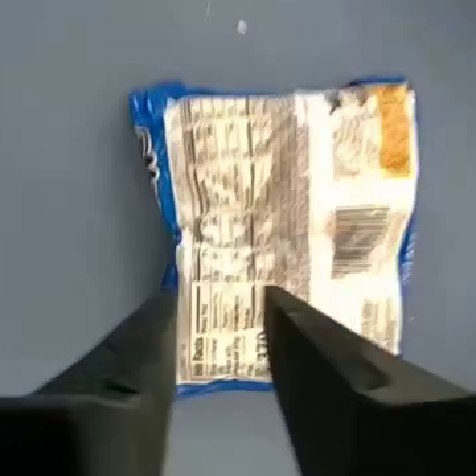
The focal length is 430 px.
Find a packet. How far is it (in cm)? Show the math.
Location: (284, 169)
Opposite edges: (173, 239), (413, 219)
Size in pixels = √((413 − 173)² + (239 − 219)²) = 241 px
Actual size ≈ 9.8 cm
Distance from the camera = focal length × actual size / size in pixels = 430 × 9.8 / 241 = 17.5 cm
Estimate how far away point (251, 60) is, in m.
0.188
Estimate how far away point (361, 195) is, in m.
0.168
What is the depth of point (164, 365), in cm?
7.8
